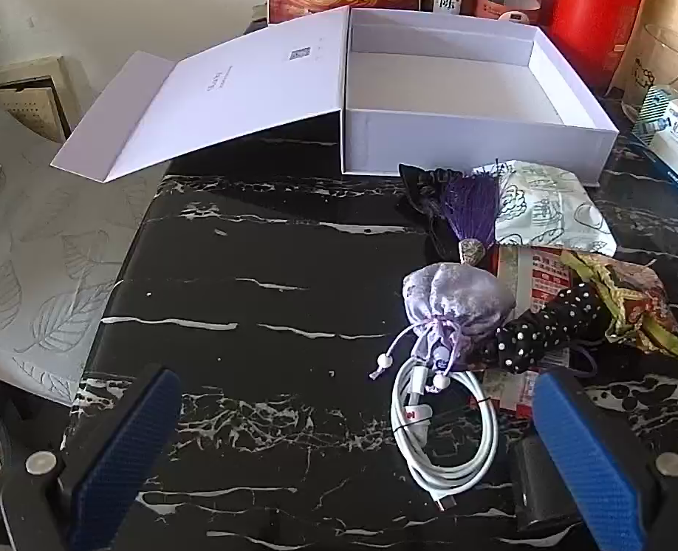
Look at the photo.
[request] camera to the spot at (157, 314) distance pls
I need it in inches.
[reply] Close to 10.7 inches.
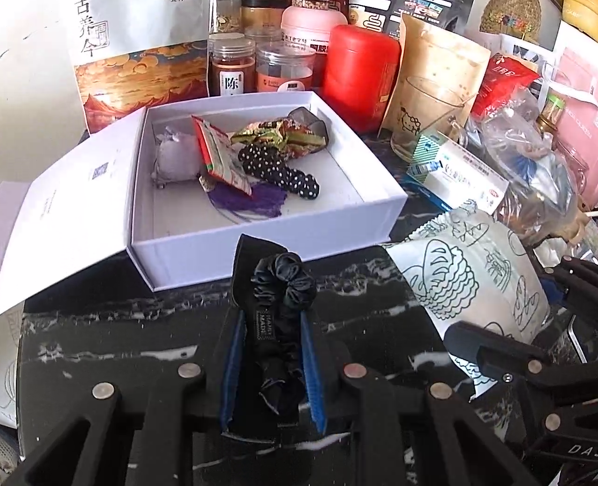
[request] camera to the spot at (260, 120) distance pls
I need it in inches.
[reply] Close to 14.5 inches.
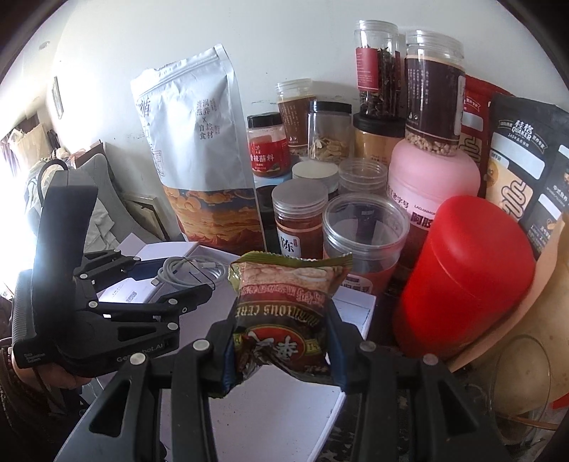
[request] camera to the spot at (450, 191) distance pls
I need it in inches.
[reply] Close to 5.9 inches.
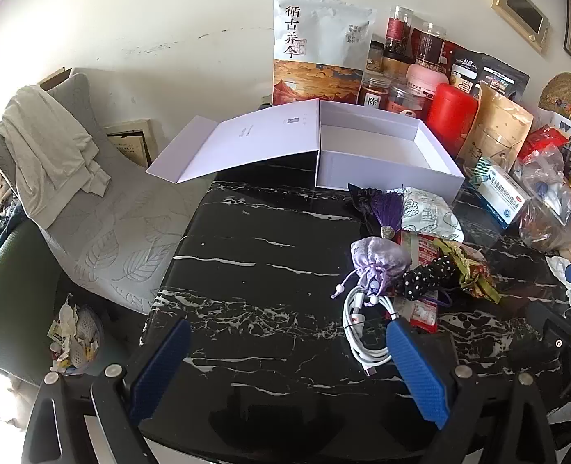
[request] camera to the spot at (411, 309) distance pls
I need it in inches.
[reply] Close to 8.6 inches.
